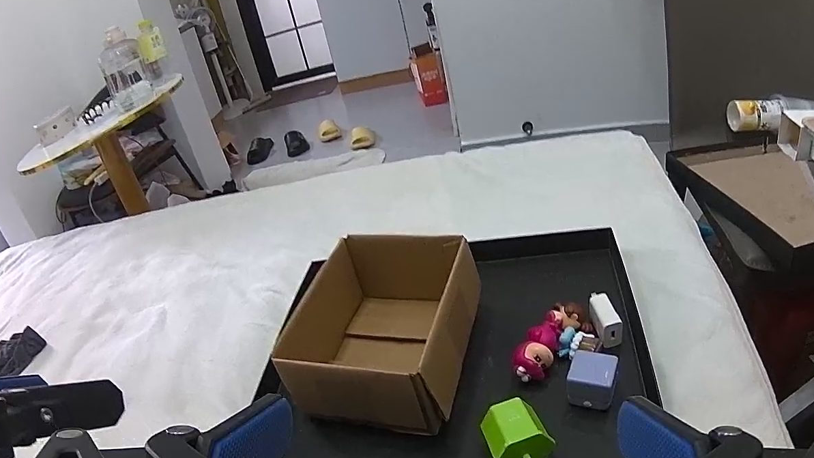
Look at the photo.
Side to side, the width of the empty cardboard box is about 0.172 meters.
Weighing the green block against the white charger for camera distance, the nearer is the green block.
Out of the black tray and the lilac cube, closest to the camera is the lilac cube.
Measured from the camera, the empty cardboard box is 0.557 meters away.
